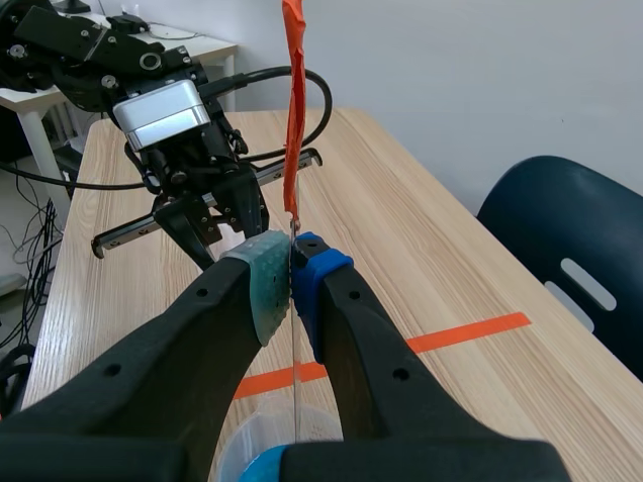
The distance between the lens and point [531, 404] is 38.9 cm.
The range from the camera to point [3, 265] is 128.3 cm.
Point [138, 230] is at a depth of 27.6 cm.
In camera coordinates, point [246, 356] has a depth of 10.4 cm.
